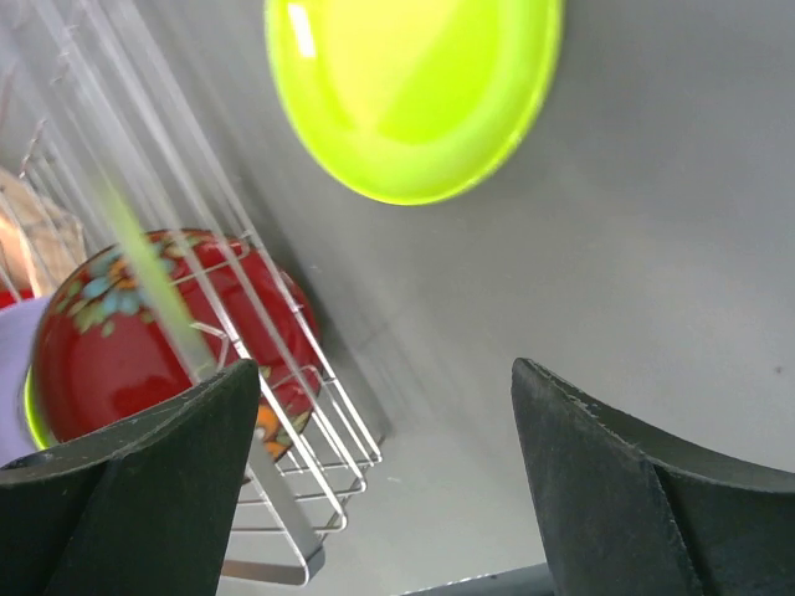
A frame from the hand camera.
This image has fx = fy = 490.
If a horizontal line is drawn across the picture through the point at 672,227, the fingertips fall below it.
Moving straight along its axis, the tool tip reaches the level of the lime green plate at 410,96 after 14.4 cm.
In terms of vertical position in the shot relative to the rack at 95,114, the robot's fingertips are further down.
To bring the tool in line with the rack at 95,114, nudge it left.
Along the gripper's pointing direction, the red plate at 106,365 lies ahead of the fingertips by 6.0 cm.
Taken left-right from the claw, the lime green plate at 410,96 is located 1.0 cm to the right.
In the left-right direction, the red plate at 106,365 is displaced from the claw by 15.2 cm to the left.
